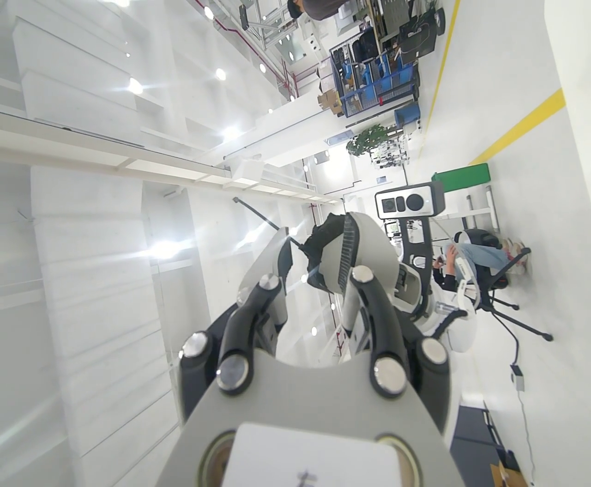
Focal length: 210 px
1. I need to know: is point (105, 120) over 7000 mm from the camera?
No
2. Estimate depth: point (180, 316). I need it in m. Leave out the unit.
3.947
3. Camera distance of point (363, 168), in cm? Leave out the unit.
701.4
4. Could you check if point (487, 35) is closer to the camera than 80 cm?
No
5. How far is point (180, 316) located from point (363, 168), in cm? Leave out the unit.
643.7
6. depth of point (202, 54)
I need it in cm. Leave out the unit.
459.7
